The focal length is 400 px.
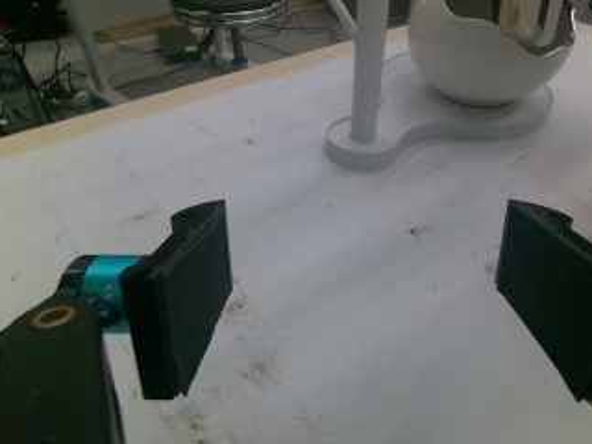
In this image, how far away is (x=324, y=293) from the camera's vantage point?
21.8 centimetres

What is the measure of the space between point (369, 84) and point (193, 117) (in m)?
0.166

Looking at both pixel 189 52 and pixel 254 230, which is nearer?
pixel 254 230

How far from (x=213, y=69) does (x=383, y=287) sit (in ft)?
6.290

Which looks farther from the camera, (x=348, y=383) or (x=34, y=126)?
(x=34, y=126)

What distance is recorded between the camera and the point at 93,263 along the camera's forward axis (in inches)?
3.30

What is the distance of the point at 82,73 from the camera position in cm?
178.2

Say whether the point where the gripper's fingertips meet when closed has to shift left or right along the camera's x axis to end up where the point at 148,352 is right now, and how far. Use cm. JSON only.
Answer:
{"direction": "left", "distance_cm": 4.6}

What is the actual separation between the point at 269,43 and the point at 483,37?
204.4 centimetres

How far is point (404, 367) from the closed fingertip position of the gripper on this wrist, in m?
0.100

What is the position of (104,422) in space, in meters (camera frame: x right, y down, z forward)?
(-0.022, 0.023, 0.047)

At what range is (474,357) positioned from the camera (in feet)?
0.612

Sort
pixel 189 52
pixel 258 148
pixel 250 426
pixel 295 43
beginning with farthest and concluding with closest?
pixel 295 43 > pixel 189 52 > pixel 258 148 > pixel 250 426

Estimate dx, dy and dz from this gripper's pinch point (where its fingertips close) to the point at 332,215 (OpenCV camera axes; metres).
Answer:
(0.005, -0.012, 0.151)

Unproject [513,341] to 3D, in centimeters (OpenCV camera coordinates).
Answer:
(10.9, 6.0, 19.1)

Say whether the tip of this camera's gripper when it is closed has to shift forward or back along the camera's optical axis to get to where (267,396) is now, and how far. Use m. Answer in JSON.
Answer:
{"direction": "forward", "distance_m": 0.066}

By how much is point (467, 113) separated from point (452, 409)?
0.821 ft

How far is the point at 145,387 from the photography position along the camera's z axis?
0.077 m

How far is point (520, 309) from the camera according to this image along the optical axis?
9.3 centimetres

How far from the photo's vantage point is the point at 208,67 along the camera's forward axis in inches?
76.91

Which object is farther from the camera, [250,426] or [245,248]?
[245,248]

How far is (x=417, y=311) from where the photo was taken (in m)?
0.207

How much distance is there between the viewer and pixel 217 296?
0.096m

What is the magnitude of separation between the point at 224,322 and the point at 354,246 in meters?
0.087

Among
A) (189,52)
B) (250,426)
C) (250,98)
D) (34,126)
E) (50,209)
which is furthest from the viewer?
(189,52)

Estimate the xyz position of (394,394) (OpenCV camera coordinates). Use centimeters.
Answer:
(4.4, 7.7, 17.6)

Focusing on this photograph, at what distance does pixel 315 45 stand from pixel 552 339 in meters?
2.249
